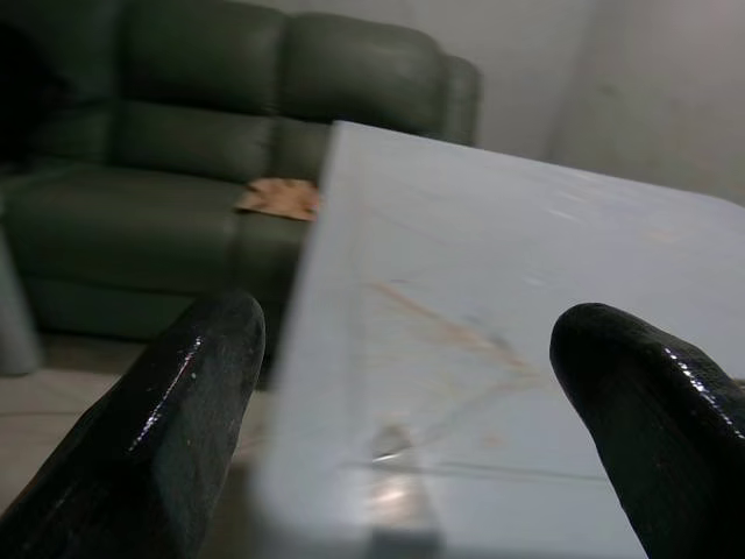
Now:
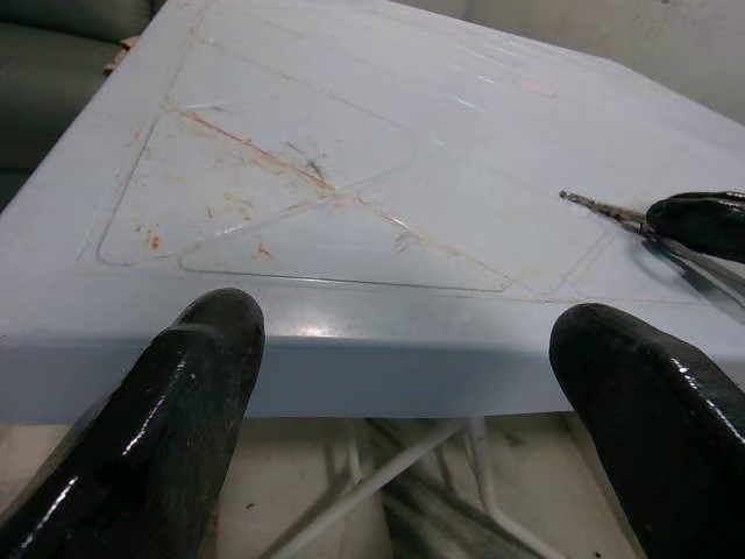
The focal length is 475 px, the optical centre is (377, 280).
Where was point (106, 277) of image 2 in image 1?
[378, 468]
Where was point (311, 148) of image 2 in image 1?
[489, 321]
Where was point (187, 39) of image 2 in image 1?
[354, 208]
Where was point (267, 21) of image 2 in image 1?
[406, 184]
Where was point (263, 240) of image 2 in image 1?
[487, 426]
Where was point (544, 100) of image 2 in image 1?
[670, 251]
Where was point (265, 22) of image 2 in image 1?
[405, 185]
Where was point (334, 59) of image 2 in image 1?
[473, 220]
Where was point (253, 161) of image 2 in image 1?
[448, 337]
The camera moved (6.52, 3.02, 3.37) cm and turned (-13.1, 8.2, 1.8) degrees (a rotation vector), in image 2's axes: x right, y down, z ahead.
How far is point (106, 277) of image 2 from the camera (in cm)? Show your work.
Same point in image 1: (378, 468)
Lens distortion: small
With the camera's turn undone = (378, 468) rotated by (13.1, -8.2, -1.8) degrees = (315, 353)
Disparity in x = 315 − 106 = 209 px
Pixels from centre = 315 − 377 = -62 px
Depth = (focal length × move right − pixels from centre × move ahead) / disparity = (475 × 6.52 − (-62) × 3.37) / 209 = (3097 − (-208.94)) / 209 = 3305.94 / 209 = 15.8 cm
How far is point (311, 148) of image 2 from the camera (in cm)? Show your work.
Same point in image 1: (489, 321)
Lens distortion: small
With the camera's turn undone = (489, 321) rotated by (13.1, -8.2, -1.8) degrees = (419, 210)
Disparity in x = 419 − 311 = 108 px
Pixels from centre = 419 − 377 = 42 px
Depth = (focal length × move right − pixels from centre × move ahead) / disparity = (475 × 6.52 − 42 × 3.37) / 108 = (3097 − 141.54) / 108 = 2955.46 / 108 = 27.4 cm
